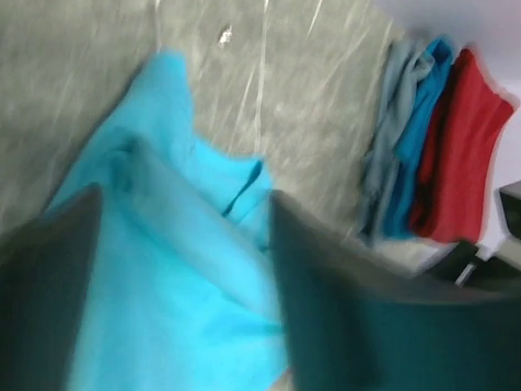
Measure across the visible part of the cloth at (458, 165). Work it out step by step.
Actual size ≈ 19.3 cm
Opposite edges: (438, 241), (483, 75)
Size in the image = sqrt((483 - 438)^2 + (241 - 75)^2) = 172 px
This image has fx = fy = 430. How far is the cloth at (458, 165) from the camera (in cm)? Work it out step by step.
Depth = focal length * actual size / size in the image = 430 * 19.3 / 172 = 48.2 cm
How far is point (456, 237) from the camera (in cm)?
51.3
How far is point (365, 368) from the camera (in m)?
0.062
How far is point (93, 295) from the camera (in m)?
0.215
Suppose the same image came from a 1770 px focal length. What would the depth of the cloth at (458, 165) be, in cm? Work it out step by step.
Depth = focal length * actual size / size in the image = 1770 * 19.3 / 172 = 198.6 cm
